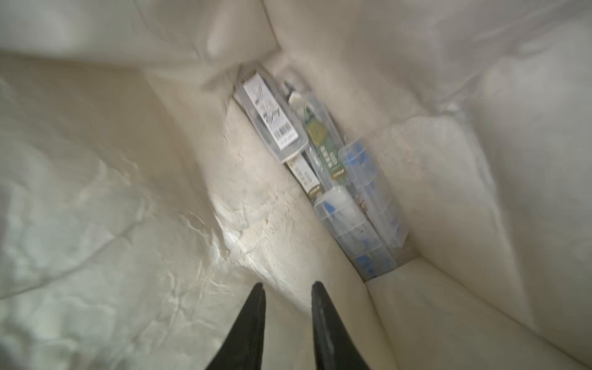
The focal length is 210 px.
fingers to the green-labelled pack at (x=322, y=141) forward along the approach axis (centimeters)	18.8
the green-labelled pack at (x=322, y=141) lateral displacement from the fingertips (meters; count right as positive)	+0.038
